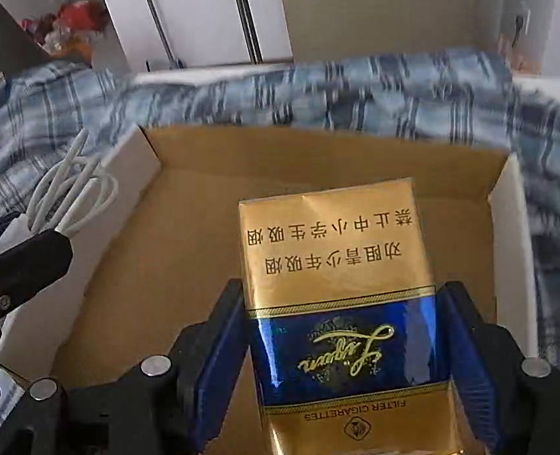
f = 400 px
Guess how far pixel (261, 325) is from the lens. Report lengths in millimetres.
approx. 108 millimetres

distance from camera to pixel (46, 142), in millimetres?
approx. 329 millimetres

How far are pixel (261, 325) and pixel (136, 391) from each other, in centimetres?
approx. 4.2 centimetres

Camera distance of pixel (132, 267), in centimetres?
approx. 24.0 centimetres

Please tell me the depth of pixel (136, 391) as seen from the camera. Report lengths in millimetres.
approx. 74 millimetres

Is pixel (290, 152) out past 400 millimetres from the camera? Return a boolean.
false

